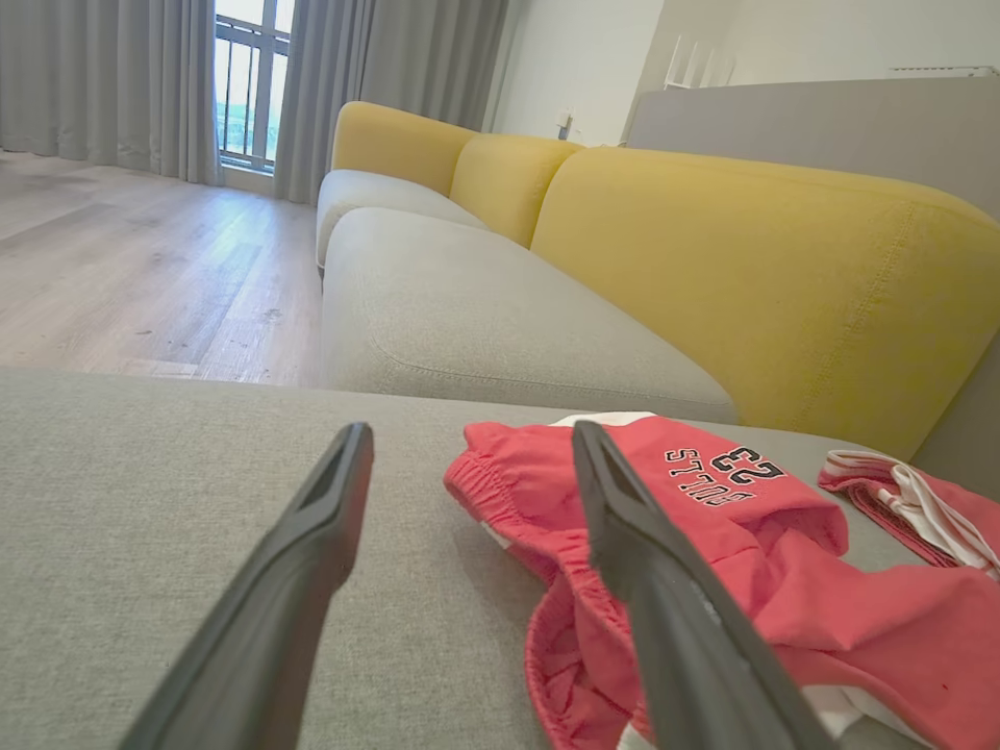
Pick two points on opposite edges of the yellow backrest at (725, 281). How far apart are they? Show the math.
Real span ≈ 109.3 cm
Opposite edges: (534, 239), (990, 339)
Span in the image = √((990 - 534)² + (339 - 239)²) = 467 px
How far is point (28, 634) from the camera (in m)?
0.164
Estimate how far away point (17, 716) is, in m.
0.143
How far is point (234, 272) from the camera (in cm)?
174.0
